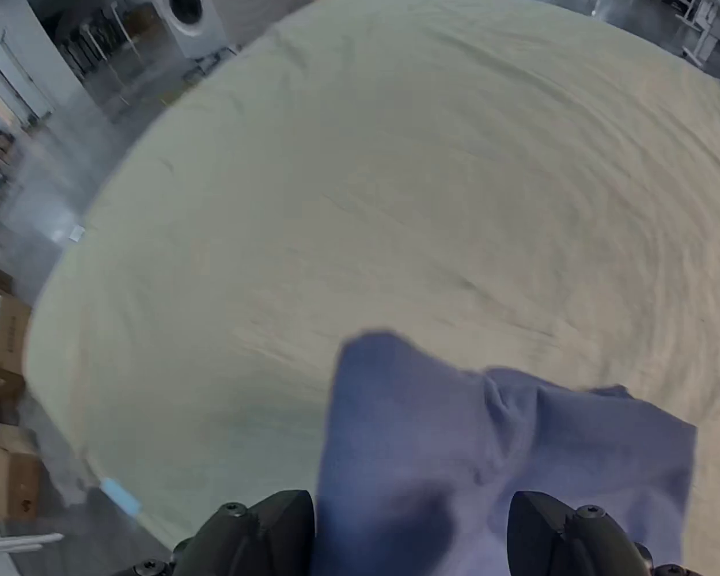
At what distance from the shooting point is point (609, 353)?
0.591ft

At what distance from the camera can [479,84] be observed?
340mm

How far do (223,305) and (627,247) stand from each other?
341 mm

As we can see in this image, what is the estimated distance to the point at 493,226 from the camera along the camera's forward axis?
0.24 metres

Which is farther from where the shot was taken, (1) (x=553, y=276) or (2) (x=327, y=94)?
(2) (x=327, y=94)

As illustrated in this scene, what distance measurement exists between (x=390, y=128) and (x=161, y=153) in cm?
34.1

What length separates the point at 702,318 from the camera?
170 mm

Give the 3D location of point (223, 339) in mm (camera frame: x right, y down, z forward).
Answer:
(-109, 37, 248)

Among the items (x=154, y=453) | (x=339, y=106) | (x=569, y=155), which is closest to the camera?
(x=154, y=453)

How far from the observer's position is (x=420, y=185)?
0.903 ft

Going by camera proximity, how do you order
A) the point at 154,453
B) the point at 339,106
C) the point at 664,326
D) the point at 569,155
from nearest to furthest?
the point at 664,326
the point at 154,453
the point at 569,155
the point at 339,106

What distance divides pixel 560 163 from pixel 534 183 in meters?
0.05

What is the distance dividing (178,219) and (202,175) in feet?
0.20

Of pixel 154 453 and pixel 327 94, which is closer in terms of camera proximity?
pixel 154 453

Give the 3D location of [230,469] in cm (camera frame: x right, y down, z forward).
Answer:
(-9.9, 12.4, 20.2)

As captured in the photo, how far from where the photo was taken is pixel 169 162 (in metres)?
0.40

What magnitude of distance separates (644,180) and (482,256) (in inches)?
8.49

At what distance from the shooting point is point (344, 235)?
0.27 m

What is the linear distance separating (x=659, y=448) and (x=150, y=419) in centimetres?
38.6

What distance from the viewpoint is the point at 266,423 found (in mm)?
212

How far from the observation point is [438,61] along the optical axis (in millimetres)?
380

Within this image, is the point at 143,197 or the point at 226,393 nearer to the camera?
the point at 226,393

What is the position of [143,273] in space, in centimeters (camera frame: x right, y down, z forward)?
(-22.9, -2.4, 30.6)
